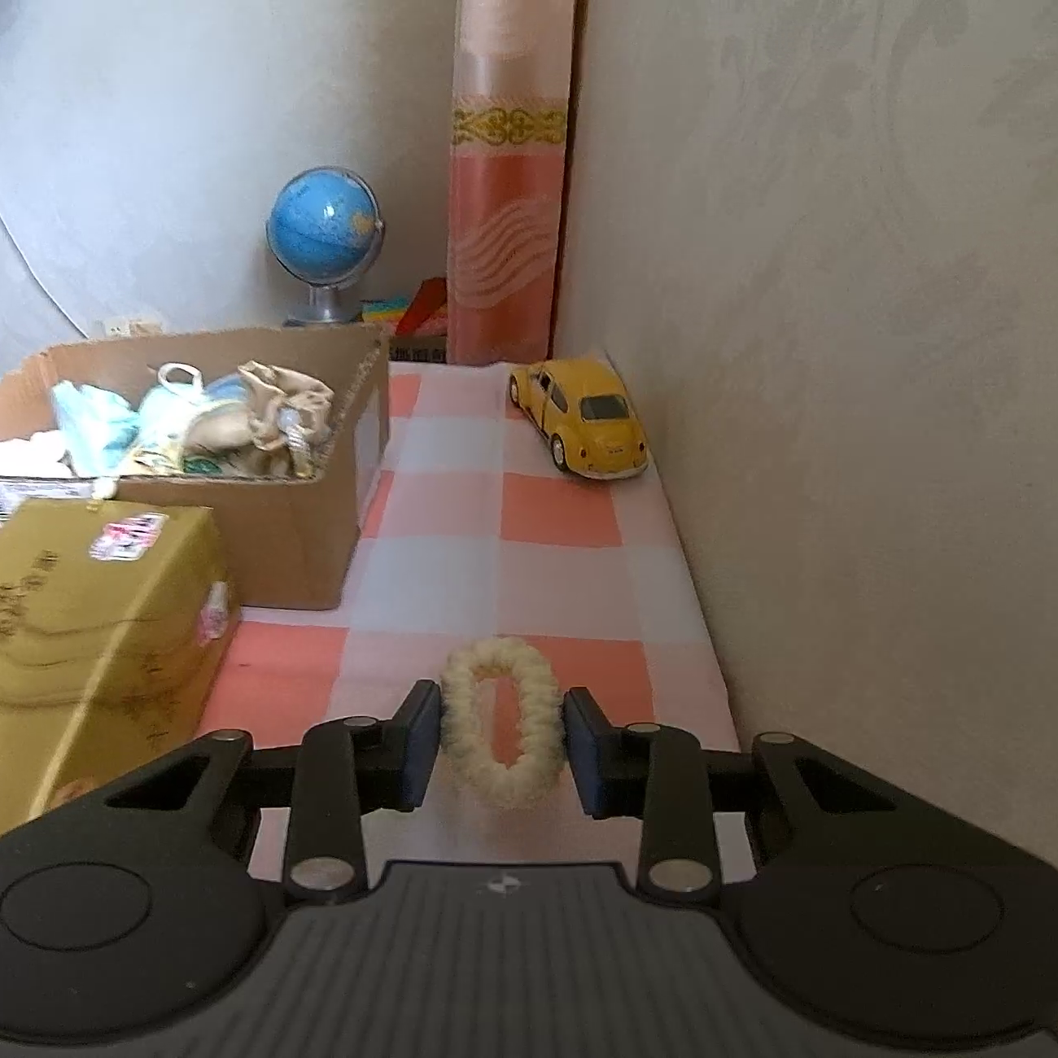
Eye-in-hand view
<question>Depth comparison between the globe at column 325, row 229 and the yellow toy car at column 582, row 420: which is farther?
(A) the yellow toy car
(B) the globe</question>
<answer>B</answer>
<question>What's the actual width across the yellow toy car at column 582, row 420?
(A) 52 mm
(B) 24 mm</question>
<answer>A</answer>
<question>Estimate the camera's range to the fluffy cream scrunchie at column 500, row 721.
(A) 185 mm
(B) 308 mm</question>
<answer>A</answer>
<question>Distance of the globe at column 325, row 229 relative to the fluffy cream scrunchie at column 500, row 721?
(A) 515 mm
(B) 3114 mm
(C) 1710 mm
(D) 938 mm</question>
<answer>D</answer>
